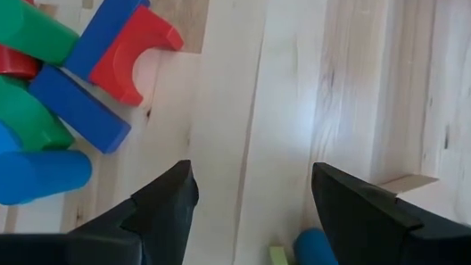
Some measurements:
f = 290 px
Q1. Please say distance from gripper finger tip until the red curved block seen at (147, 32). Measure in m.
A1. 0.131 meters

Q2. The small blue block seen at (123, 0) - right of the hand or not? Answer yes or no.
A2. no

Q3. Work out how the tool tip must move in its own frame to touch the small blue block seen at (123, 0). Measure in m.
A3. 0.086 meters to the left; 0.066 meters up; 0.128 meters forward

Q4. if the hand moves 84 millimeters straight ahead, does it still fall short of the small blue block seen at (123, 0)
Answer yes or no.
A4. yes

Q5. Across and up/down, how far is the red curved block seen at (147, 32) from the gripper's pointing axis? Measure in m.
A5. 0.064 meters to the left; 0.045 meters up

